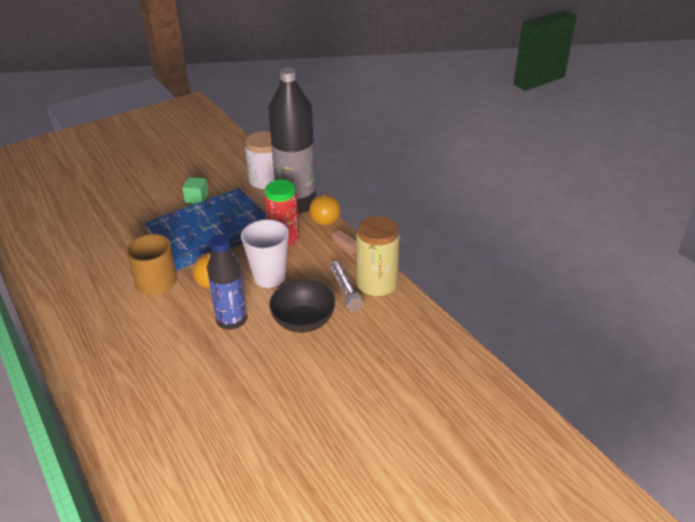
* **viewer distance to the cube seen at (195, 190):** 1.50 m
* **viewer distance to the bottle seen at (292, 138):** 1.37 m
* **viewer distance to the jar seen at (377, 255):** 1.22 m
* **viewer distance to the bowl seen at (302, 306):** 1.26 m
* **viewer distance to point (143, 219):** 1.48 m
